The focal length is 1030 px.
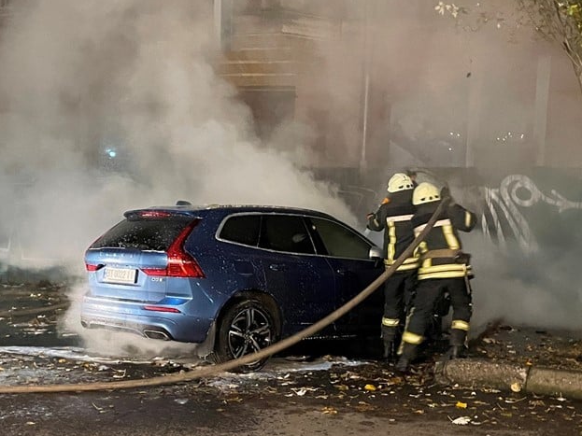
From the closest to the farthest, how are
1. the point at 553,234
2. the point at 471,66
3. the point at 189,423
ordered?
1. the point at 189,423
2. the point at 553,234
3. the point at 471,66

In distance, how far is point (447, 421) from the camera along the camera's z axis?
681 centimetres

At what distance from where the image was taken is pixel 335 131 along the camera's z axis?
672 inches

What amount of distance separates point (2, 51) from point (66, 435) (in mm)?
14580

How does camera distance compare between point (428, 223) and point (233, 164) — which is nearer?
point (428, 223)

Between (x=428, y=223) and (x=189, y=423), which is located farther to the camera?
(x=428, y=223)

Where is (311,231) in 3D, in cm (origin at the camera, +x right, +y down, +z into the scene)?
(19, 12, 949)

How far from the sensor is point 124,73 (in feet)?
55.1

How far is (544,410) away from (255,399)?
203 cm

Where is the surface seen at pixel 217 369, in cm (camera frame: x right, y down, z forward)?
(-57, 117, 796)

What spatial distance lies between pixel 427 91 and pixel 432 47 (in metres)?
0.95

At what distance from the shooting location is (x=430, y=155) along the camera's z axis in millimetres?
16664

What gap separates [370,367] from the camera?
8.80 m

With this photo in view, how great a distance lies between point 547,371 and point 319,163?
9182 millimetres

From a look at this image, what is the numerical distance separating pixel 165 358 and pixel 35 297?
620 cm

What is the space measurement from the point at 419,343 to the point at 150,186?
6964 mm

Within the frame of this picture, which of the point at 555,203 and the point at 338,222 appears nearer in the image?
the point at 338,222

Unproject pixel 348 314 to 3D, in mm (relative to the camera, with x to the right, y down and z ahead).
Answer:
(525, 873, 9335)

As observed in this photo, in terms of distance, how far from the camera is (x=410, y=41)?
52.2 feet

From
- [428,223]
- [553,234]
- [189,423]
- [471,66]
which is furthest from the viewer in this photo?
[471,66]

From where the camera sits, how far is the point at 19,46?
18.6 m

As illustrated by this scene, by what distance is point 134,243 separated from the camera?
28.7ft

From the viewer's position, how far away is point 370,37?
16.2m
